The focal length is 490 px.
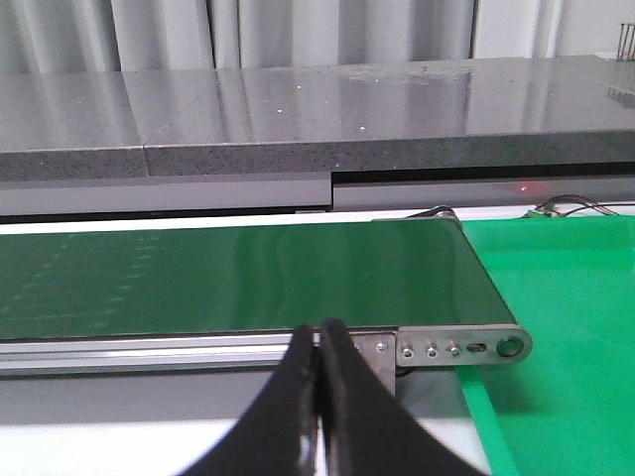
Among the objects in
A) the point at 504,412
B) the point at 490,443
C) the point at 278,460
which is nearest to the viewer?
the point at 278,460

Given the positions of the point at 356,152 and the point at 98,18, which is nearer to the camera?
the point at 356,152

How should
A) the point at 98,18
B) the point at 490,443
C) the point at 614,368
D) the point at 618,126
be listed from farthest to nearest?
the point at 98,18 → the point at 618,126 → the point at 614,368 → the point at 490,443

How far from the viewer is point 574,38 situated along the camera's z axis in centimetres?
108.6

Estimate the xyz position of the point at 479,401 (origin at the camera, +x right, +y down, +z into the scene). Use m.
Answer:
(0.099, 0.105, 0.296)

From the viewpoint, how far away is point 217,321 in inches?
12.26

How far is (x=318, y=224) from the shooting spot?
433 mm

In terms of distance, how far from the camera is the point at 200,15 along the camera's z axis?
3.706ft

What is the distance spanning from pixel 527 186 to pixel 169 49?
91.4 centimetres

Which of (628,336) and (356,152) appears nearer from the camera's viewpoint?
(628,336)

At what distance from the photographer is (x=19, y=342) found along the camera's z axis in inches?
11.98

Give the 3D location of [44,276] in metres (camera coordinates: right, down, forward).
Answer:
(-0.205, 0.038, 0.373)

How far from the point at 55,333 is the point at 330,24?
1010 mm

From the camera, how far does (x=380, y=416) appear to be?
0.07 metres

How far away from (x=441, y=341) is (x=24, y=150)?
21.06 inches

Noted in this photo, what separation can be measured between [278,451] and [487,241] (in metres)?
0.47

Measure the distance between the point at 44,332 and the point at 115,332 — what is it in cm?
4.7

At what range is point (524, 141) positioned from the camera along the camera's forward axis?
1.863ft

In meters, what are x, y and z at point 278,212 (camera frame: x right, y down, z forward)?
(-0.047, -0.018, 0.635)

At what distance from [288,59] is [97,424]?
103.4 cm

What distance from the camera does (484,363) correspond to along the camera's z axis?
29.9 cm

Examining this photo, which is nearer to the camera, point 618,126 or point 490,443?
point 490,443

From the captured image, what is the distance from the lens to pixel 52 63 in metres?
1.19
